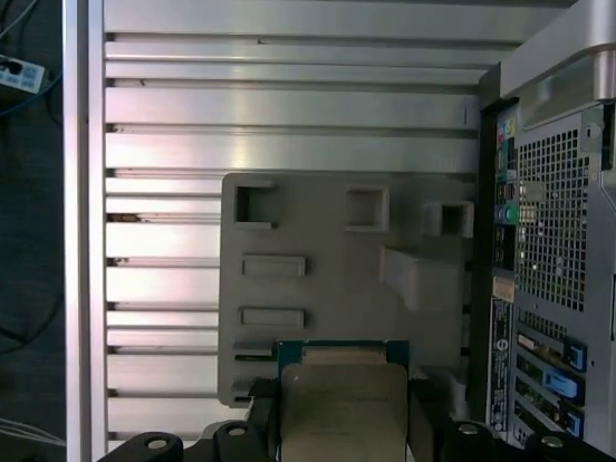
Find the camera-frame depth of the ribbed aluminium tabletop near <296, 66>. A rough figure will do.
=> 389 mm
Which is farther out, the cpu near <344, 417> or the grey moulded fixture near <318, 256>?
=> The grey moulded fixture
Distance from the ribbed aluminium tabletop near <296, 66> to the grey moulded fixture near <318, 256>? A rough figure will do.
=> 169 mm
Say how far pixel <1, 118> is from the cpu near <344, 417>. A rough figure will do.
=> 1358 mm
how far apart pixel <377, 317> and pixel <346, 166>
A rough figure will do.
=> 137 mm
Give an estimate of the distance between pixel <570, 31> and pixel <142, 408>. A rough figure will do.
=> 437 mm
